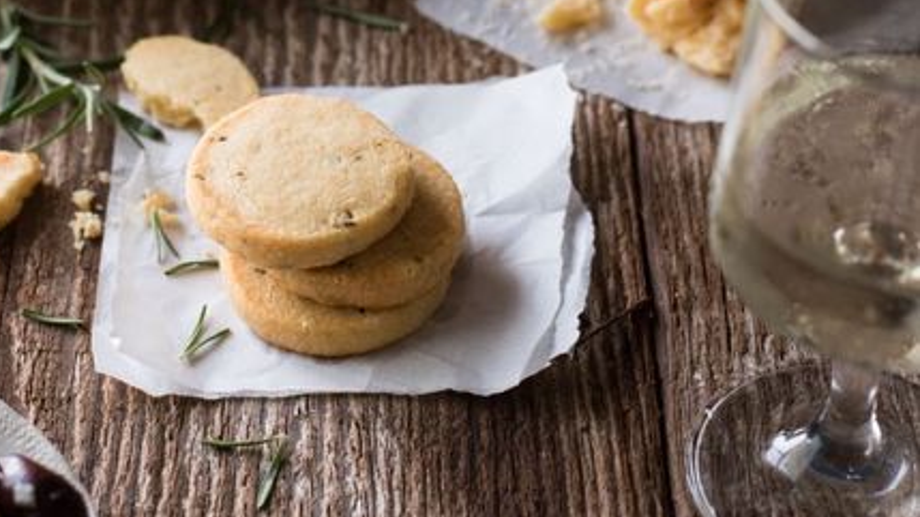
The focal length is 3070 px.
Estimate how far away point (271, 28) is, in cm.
83.9
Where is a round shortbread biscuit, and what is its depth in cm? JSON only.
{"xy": [299, 181], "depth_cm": 72.5}
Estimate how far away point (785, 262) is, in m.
0.647
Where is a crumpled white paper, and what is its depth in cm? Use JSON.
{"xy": [483, 292], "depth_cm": 74.7}
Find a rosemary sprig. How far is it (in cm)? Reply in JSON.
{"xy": [43, 78], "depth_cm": 81.3}
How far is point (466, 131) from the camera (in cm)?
79.3
